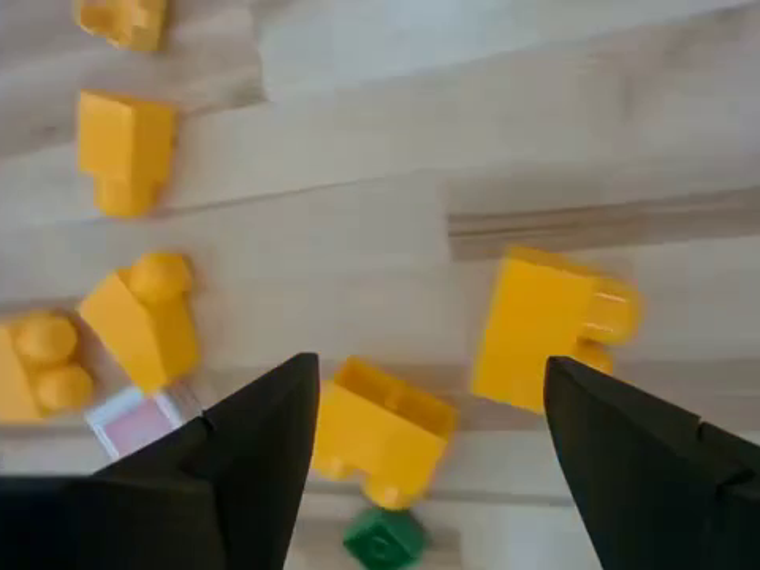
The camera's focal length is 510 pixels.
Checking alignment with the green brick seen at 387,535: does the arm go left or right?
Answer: Left.
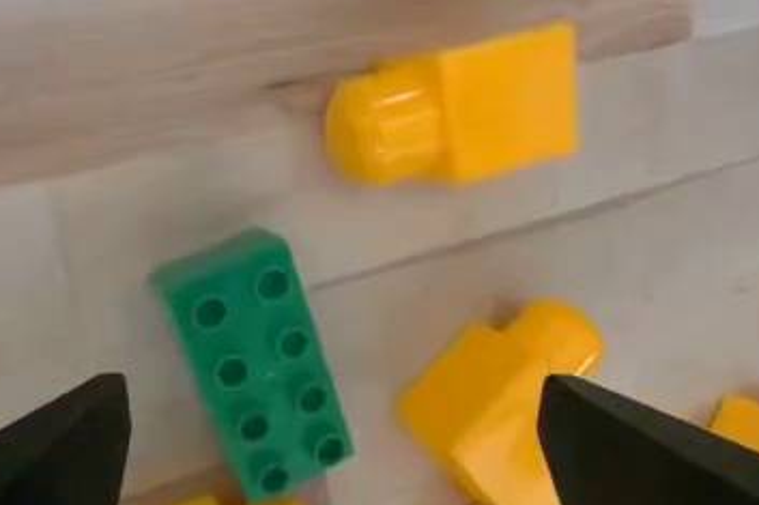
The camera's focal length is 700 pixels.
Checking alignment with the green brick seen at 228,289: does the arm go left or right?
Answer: Left.
